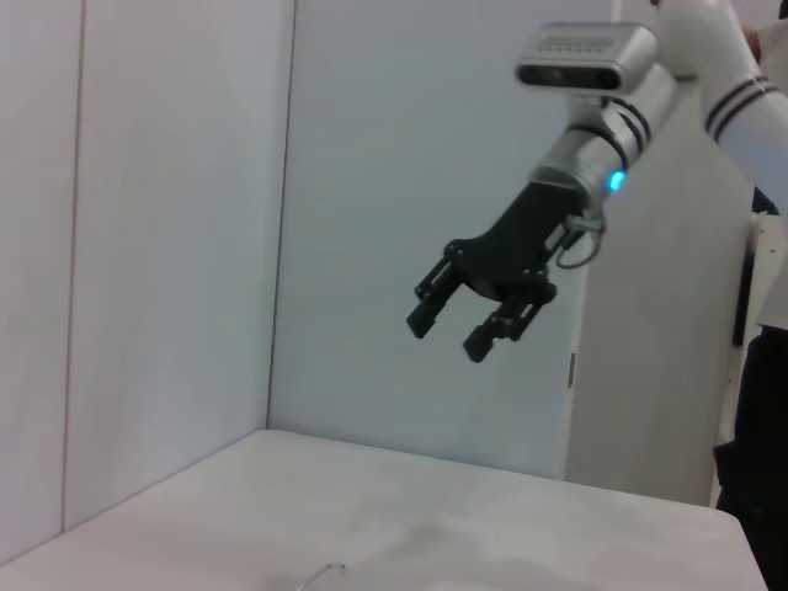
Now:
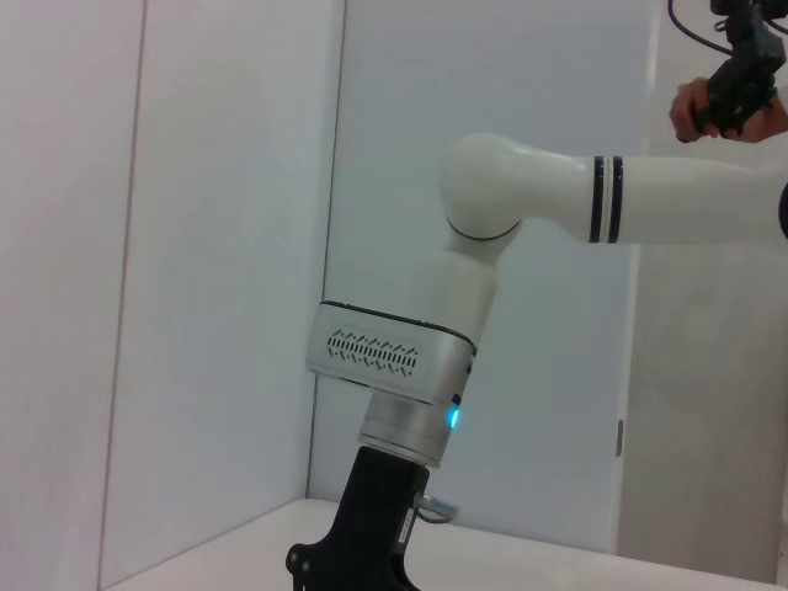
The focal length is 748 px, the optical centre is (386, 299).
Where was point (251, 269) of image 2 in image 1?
[207, 207]
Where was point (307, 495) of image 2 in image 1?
[268, 427]
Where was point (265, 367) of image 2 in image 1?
[224, 306]
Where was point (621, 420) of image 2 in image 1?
[573, 353]
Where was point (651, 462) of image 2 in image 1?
[599, 382]
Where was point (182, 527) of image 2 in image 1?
[146, 467]
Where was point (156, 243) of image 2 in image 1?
[108, 185]
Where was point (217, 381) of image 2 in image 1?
[175, 322]
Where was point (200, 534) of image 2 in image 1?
[163, 473]
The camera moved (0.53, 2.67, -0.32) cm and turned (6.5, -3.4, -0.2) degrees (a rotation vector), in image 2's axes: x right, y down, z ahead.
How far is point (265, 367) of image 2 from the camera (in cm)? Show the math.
Same point in image 1: (224, 306)
Lens distortion: small
Without the rotation = (224, 306) rotated by (-6.5, 3.4, 0.2) degrees = (269, 390)
Shift in y = 390 - 367 = 23 px
Pixels from centre = 390 - 299 = 91 px
Depth = (focal length × move down - pixels from centre × move ahead) / shift = (748 × 2.67 - 91 × (-0.32)) / 23 = (1997.16 - (-29.12)) / 23 = 2026.28 / 23 = 88.1 cm
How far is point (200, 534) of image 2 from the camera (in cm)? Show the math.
Same point in image 1: (163, 473)
Lens distortion: small
Without the rotation = (163, 473) rotated by (-6.5, 3.4, 0.2) degrees = (203, 561)
Shift in y = 561 - 534 = 27 px
Pixels from centre = 561 - 299 = 262 px
Depth = (focal length × move down - pixels from centre × move ahead) / shift = (748 × 2.67 - 262 × (-0.32)) / 27 = (1997.16 - (-83.84)) / 27 = 2081 / 27 = 77.1 cm
